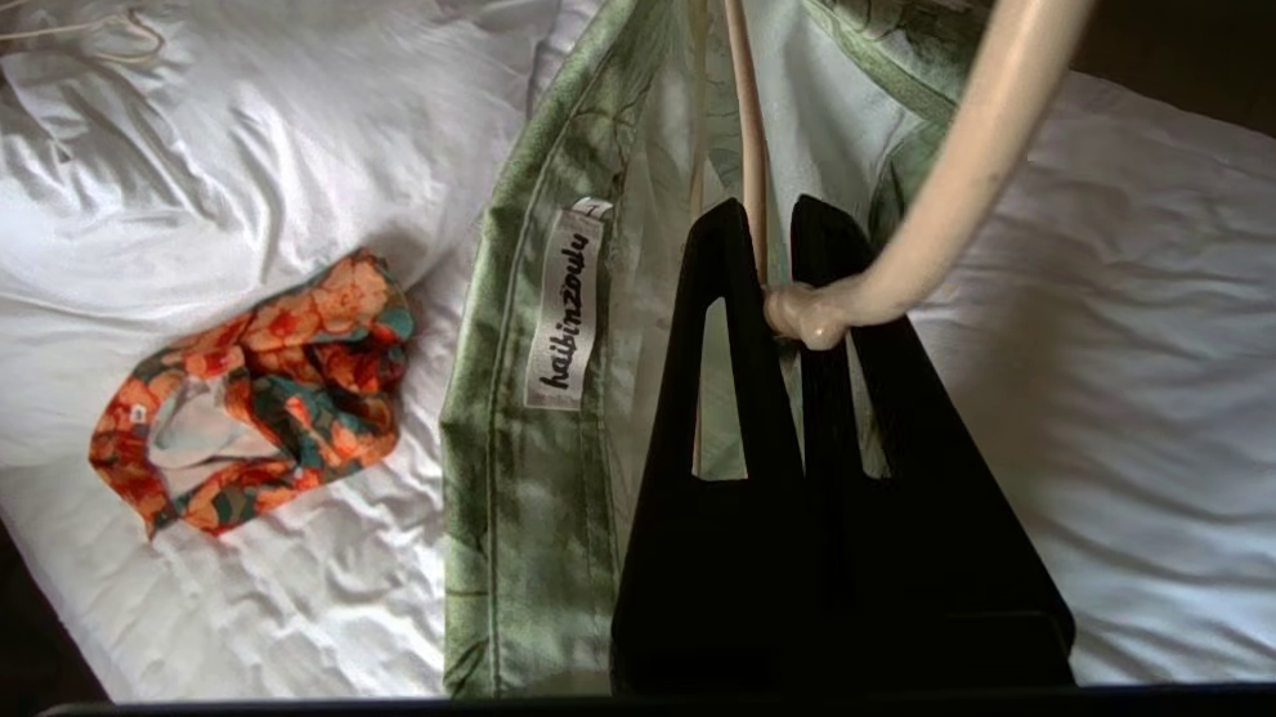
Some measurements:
Input: Say the depth of the orange patterned garment. Give it in cm. Tell me briefly.
Output: Seen from the camera, the orange patterned garment lies at a depth of 91.9cm.
Input: Please determine how far apart the orange patterned garment and the pillows are. Give it in cm. Tell me briefly.
Output: Straight-line distance, the orange patterned garment to the pillows: 37.5cm.
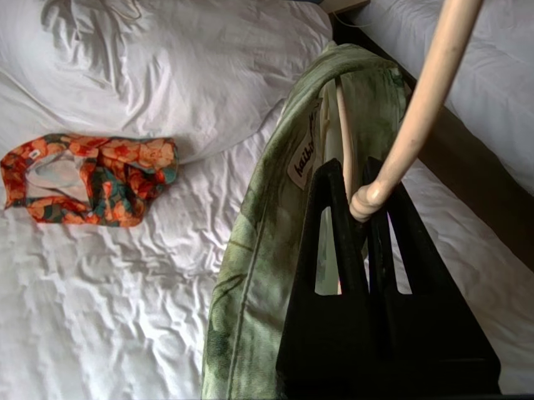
Input: Say the depth of the pillows. Give it in cm. Tell me briefly.
Output: Seen from the camera, the pillows lies at a depth of 97.9cm.
Input: Please determine how far apart the pillows and the orange garment are. Give it in cm. Tell me briefly.
Output: Straight-line distance, the pillows to the orange garment: 31.6cm.
